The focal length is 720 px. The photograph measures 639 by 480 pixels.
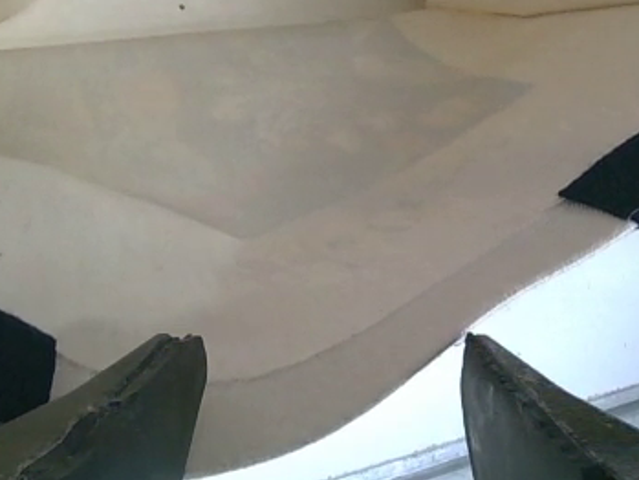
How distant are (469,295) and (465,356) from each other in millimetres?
19

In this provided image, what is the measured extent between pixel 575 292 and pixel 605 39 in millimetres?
223

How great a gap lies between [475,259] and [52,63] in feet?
0.717

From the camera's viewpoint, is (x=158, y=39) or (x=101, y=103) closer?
(x=101, y=103)

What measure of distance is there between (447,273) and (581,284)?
0.301 meters

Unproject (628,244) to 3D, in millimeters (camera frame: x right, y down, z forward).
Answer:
(195, 3, 450)

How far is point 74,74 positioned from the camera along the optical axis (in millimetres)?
303

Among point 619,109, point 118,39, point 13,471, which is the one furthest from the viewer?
point 118,39

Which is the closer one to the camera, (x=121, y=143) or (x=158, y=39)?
(x=121, y=143)

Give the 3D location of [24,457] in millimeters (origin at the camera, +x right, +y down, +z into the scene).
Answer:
(-34, 25, 82)

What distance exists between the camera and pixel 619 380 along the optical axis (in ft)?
1.491

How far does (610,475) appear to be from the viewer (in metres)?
0.074

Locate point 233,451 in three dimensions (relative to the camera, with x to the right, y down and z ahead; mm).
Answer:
(-17, 42, 140)

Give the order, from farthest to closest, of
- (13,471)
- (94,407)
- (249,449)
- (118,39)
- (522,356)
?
(522,356), (118,39), (249,449), (94,407), (13,471)

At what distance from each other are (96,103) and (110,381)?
207 mm

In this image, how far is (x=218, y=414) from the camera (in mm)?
146

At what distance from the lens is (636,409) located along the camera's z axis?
1.516 ft

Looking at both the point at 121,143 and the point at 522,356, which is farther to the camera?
the point at 522,356

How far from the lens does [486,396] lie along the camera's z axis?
11.9 centimetres

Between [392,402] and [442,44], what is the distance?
18.9cm

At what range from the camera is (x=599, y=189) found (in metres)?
0.168

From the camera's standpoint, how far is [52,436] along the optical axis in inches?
3.50

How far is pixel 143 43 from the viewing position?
32.5 cm
